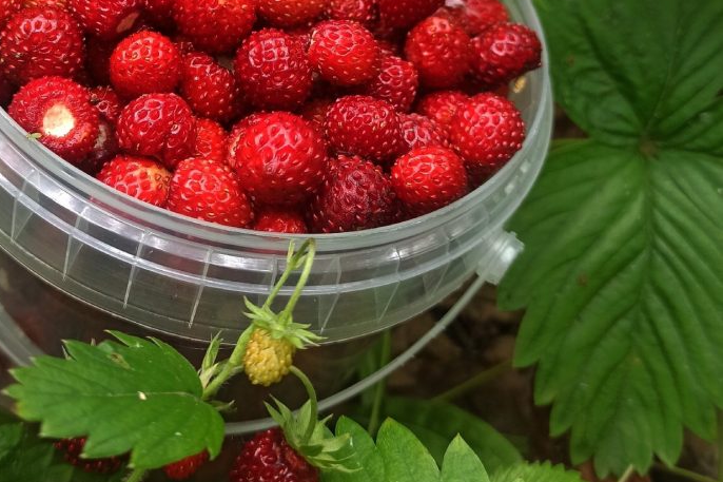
Input: Which has the larger depth value, the pile of strawberries @ (248, 38) or the transparent plastic container @ (158, 251)?
Output: the pile of strawberries
Input: how far between the trifoliate leaf @ (120, 401) and the pile of strawberries @ (248, 38)
Answer in mm.
Output: 85 millimetres
Input: how far is it the transparent plastic container @ (158, 251) to the red strawberry @ (271, 481)
Answer in mm.
Output: 41 millimetres
